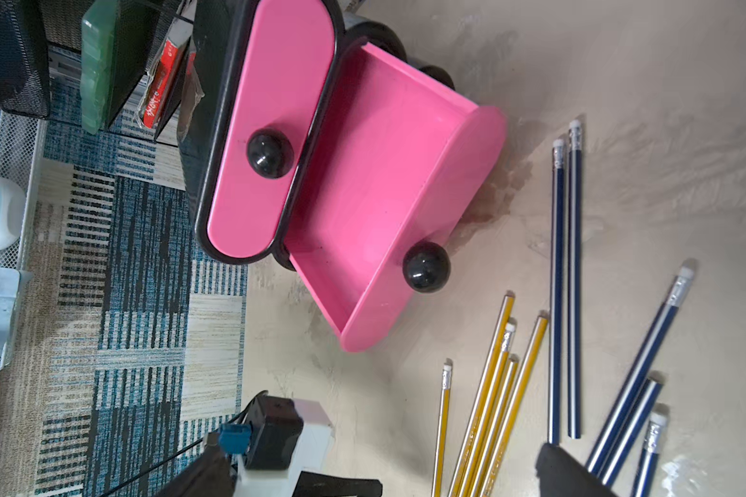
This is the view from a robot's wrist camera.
For the fingers to line up with the thin yellow wooden pencil seen at [510, 297], the hand should shift four inches to the right.
Only counting the approach direction, the thin yellow wooden pencil seen at [510, 297] is forward of the fingertip plane by six inches.
